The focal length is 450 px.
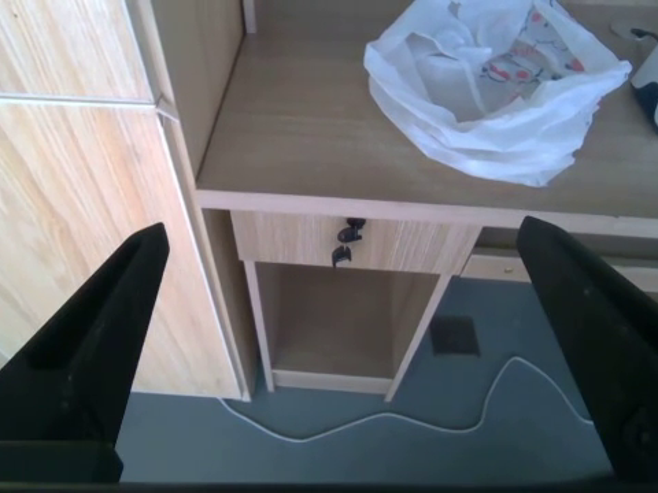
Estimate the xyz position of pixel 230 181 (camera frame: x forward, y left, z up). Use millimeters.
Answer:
(492, 110, 72)

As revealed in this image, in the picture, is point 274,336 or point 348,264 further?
point 274,336

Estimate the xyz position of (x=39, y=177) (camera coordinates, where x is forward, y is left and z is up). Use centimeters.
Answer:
(47.5, 32.3, 7.7)

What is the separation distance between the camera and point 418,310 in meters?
0.80

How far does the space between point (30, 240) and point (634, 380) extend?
0.67 meters

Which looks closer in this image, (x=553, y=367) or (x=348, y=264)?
(x=348, y=264)

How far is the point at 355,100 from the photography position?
59.0 cm

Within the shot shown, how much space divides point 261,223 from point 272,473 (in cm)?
68.8

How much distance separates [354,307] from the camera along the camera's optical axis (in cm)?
111.8

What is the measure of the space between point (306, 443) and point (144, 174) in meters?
0.78

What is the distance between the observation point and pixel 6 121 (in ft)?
1.35

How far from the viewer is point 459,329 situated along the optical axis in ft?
4.00

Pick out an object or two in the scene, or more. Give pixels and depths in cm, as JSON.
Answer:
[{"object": "bag", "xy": [491, 76], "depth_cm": 61.1}]

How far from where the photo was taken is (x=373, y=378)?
101.8 centimetres

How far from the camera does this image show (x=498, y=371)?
115.6 centimetres

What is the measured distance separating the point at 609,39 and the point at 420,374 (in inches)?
31.16

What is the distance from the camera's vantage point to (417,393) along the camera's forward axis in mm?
1107

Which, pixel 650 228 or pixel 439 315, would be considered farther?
pixel 439 315
